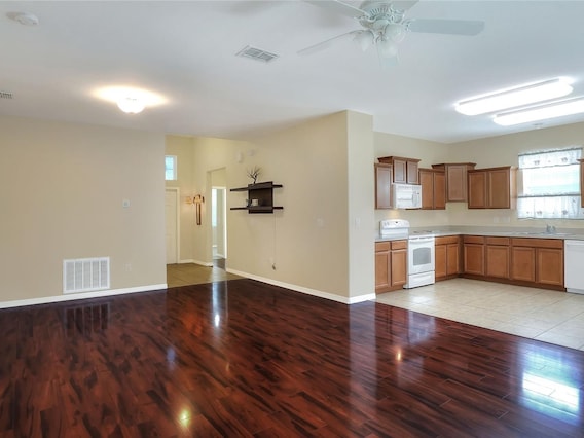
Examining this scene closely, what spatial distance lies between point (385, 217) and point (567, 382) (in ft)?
13.5

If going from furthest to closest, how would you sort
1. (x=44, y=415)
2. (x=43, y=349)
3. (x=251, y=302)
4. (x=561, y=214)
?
(x=561, y=214)
(x=251, y=302)
(x=43, y=349)
(x=44, y=415)

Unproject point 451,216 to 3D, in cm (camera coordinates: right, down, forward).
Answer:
(334, -5, 776)

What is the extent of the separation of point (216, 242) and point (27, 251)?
561cm

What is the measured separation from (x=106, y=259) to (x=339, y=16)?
196 inches

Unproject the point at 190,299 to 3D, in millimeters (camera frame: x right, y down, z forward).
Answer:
(-1485, 1183, 5493)

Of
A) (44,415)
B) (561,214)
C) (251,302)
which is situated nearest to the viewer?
(44,415)

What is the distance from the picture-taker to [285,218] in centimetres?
631

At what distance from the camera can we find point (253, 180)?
717 centimetres

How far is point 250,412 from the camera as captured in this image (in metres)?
2.35

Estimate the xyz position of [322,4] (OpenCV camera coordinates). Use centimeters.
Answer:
(18, -126, 219)

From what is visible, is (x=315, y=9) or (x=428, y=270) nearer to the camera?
(x=315, y=9)

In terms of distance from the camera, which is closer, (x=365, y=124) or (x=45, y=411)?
(x=45, y=411)

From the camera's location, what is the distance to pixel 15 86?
405cm

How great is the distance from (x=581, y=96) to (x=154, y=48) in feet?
16.2

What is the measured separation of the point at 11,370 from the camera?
10.1ft

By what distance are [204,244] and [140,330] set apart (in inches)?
198

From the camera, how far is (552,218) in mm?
6299

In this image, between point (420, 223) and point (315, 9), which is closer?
point (315, 9)

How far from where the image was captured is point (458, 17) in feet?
8.89

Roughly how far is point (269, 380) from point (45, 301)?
425 centimetres

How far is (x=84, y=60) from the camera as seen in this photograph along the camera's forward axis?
3.38 metres

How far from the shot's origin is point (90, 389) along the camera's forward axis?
8.90ft
